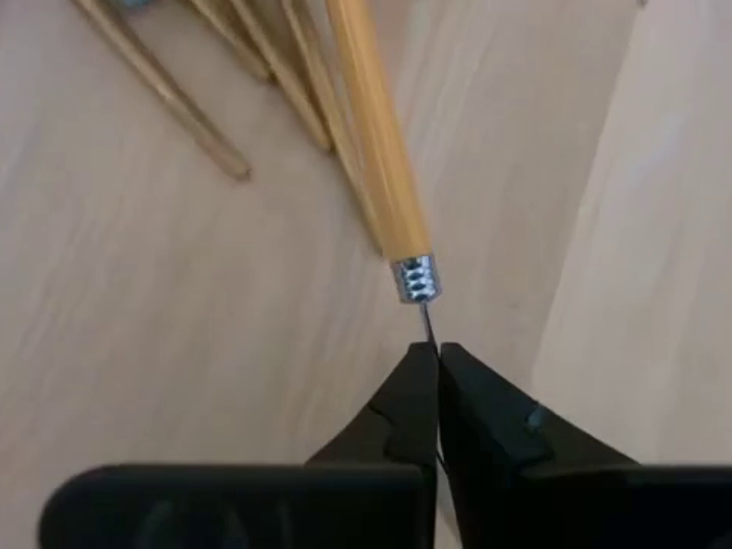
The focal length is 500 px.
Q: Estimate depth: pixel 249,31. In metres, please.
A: Around 0.157 metres
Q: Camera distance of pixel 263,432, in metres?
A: Around 0.140 metres
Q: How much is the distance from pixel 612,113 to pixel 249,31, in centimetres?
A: Around 12.7 centimetres
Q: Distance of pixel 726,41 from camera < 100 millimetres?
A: No
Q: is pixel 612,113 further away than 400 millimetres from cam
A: No
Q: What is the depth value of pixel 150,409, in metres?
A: Around 0.138 metres
